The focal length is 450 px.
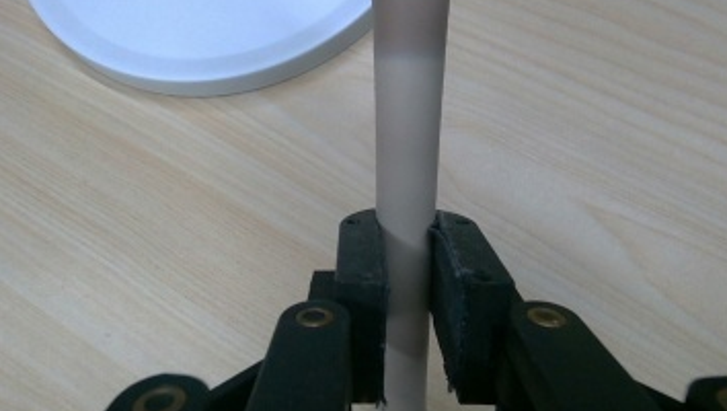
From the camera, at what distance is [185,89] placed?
0.200 m

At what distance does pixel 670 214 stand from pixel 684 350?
0.167ft

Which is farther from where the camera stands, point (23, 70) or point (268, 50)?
point (23, 70)

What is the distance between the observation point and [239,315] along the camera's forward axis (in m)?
0.177

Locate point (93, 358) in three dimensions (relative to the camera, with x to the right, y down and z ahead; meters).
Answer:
(-0.109, 0.062, 0.177)

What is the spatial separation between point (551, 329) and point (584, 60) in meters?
0.163

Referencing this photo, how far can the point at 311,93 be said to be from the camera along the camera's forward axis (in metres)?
0.200

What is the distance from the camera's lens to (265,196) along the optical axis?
0.621ft

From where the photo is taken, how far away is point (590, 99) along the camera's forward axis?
0.188 m

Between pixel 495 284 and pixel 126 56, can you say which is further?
pixel 126 56

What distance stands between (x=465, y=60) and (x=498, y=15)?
0.089ft

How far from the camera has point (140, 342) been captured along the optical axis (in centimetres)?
17.7

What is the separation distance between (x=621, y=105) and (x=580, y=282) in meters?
0.077

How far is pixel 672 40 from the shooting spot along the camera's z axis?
192 millimetres

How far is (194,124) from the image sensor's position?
0.661ft

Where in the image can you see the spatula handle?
(409,128)

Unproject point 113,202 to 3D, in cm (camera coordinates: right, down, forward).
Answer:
(-10.9, -0.1, 19.5)

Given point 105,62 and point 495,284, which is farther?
point 105,62
